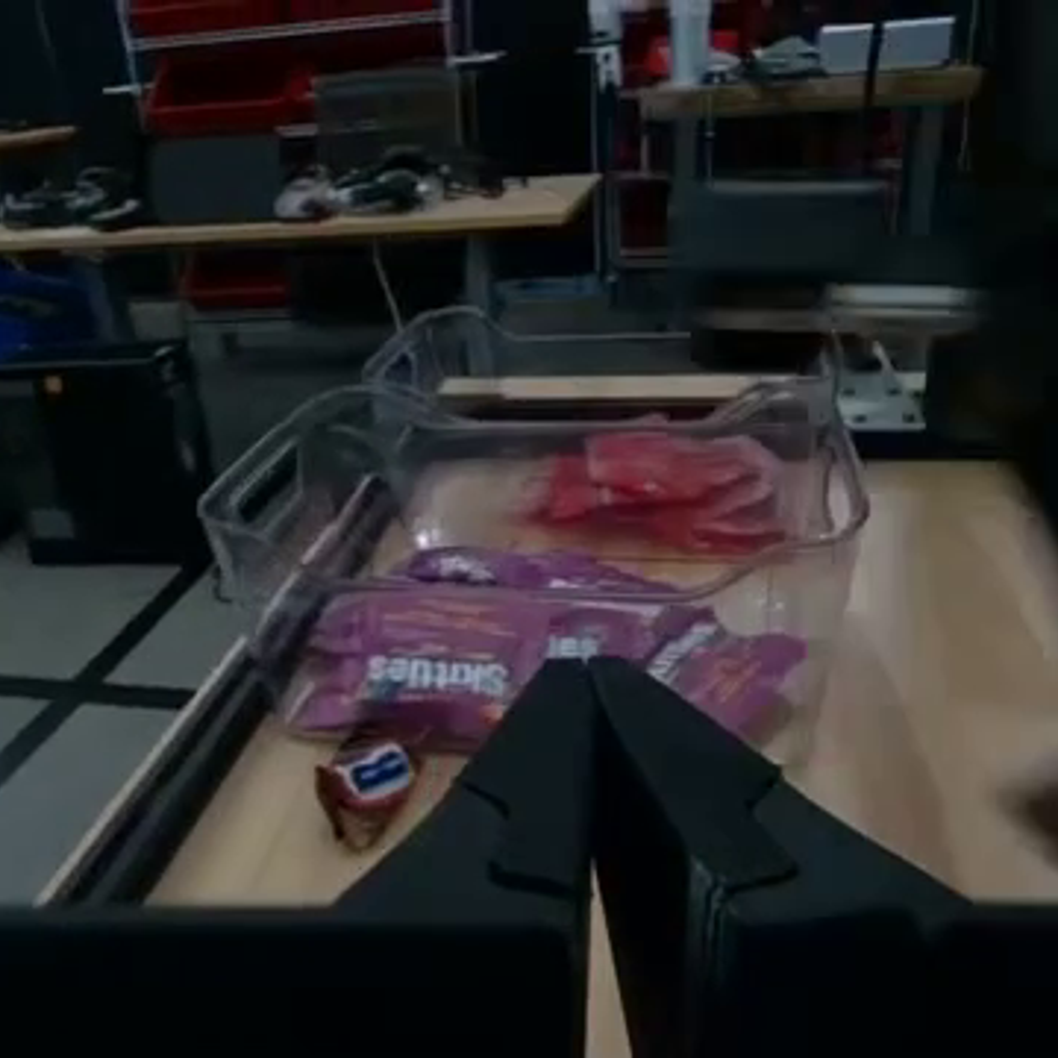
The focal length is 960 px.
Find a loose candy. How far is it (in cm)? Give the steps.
Location: (368, 786)
Endpoints: (341, 750), (401, 810)
Size in the image = sqrt((401 - 341)^2 + (810 - 750)^2) = 85 px
Physical size: about 3.2 cm
Depth = focal length * physical size / size in the image = 960 * 3.2 / 85 = 36.1 cm
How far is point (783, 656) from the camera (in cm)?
41.1
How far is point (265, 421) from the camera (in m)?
3.03
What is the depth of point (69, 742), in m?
1.76
